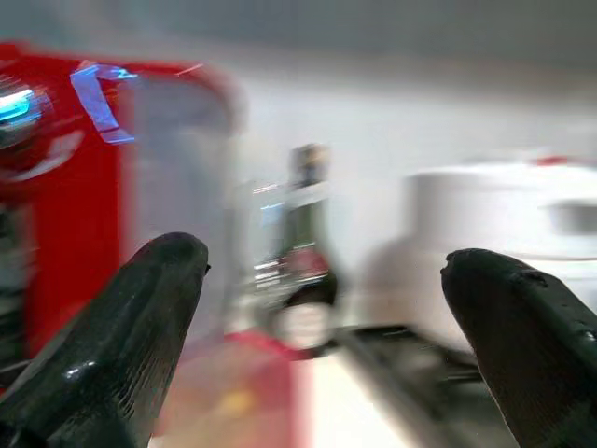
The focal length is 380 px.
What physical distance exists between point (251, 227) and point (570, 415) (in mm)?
378

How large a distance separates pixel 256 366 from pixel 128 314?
188 mm

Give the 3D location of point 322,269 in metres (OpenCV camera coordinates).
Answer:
(0.028, 0.054, 0.418)

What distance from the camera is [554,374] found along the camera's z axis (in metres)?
0.062

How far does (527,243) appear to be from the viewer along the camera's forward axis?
1.008 ft

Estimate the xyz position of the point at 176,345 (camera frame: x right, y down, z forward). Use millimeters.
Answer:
(-26, 27, 81)

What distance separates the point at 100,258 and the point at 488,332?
244 mm

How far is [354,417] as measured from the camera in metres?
0.330

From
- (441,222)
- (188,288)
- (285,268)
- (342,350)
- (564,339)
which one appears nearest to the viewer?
(564,339)

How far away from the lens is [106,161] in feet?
0.807

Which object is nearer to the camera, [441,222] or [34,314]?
[34,314]

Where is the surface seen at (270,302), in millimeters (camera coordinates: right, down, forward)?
(-27, 81, 369)

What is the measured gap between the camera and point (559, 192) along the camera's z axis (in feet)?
0.976

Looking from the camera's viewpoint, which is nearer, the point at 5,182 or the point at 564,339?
the point at 564,339

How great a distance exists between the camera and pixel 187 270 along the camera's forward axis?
84mm

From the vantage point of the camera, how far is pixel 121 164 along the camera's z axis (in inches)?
9.81

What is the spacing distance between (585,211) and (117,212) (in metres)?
0.351

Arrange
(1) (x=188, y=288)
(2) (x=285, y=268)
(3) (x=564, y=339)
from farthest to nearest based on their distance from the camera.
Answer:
(2) (x=285, y=268) > (1) (x=188, y=288) > (3) (x=564, y=339)

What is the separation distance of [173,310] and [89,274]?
0.694 feet

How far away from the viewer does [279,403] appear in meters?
0.224

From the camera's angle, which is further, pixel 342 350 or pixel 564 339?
pixel 342 350

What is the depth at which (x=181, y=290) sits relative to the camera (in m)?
0.081

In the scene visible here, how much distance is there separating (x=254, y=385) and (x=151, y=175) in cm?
15.4
